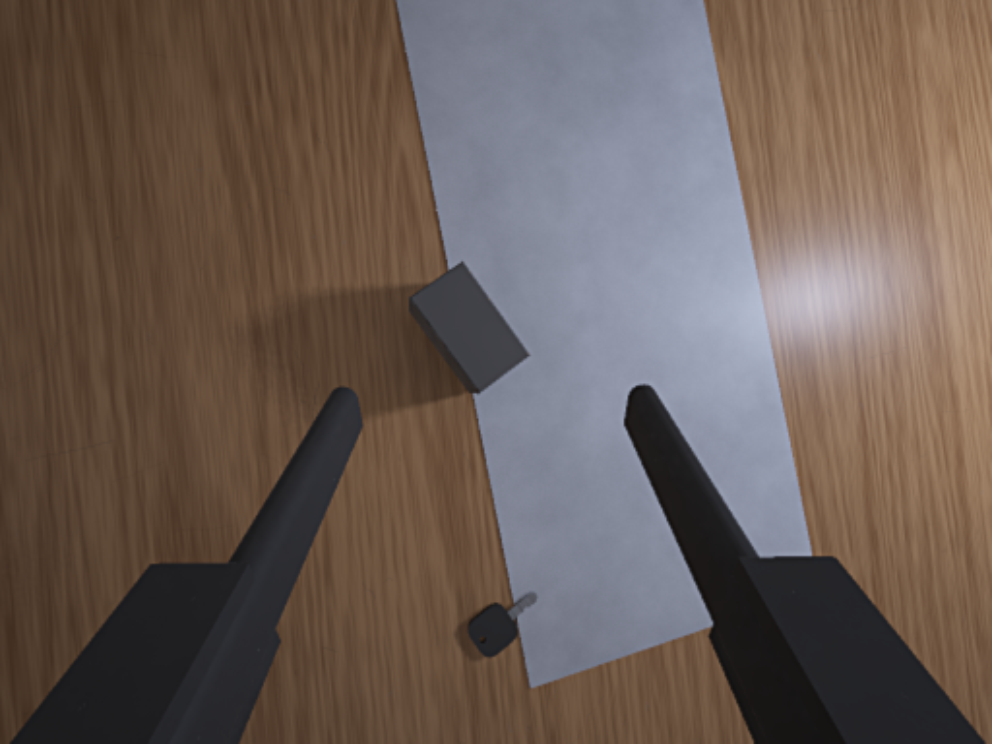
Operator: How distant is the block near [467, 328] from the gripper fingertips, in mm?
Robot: 78 mm
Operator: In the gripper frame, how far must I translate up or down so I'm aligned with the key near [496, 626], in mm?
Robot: 173 mm down
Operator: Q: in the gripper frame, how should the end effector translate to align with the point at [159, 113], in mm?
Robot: 186 mm to the left and 98 mm up
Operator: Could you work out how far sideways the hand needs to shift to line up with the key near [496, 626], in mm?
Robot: 2 mm to the right
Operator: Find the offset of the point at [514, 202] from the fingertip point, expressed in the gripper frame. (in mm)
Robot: 14 mm to the right, 49 mm up and 164 mm forward
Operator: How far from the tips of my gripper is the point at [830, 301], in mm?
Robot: 305 mm
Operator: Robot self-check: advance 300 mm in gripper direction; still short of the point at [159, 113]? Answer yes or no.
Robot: no
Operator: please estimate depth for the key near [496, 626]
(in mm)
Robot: 266 mm
